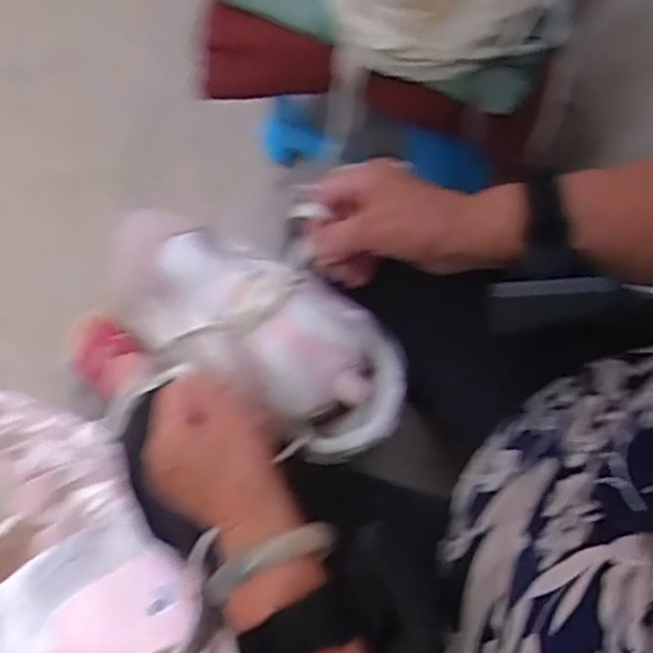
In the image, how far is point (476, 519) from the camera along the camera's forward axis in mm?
408

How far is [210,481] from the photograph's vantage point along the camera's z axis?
36.8 cm

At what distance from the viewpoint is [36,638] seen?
0.547 metres

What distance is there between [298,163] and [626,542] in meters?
0.733

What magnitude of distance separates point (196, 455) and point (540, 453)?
0.198 metres

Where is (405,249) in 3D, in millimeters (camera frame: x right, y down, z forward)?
(50, -49, 426)

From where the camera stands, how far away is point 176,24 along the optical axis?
1.089 m

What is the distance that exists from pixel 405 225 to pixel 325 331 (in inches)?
3.83

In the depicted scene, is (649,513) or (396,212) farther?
(396,212)

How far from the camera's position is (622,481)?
304 mm

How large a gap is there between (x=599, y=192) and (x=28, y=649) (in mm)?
544

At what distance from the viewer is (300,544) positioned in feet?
1.105

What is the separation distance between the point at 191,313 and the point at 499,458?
239mm

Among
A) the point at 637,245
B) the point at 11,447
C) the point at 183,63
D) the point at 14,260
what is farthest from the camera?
the point at 183,63

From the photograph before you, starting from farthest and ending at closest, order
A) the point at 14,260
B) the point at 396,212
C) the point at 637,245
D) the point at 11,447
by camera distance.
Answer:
the point at 14,260
the point at 11,447
the point at 396,212
the point at 637,245

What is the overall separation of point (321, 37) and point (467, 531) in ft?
1.508

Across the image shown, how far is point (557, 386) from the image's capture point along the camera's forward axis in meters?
0.439

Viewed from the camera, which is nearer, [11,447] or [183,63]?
[11,447]

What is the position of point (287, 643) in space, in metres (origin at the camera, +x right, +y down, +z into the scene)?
(-0.018, 0.151, 0.319)

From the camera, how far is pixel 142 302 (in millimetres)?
500

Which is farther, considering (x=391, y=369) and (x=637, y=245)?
(x=391, y=369)

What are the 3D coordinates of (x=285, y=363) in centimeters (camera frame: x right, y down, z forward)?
(-2.8, 2.5, 46.4)

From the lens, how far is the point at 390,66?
602 millimetres
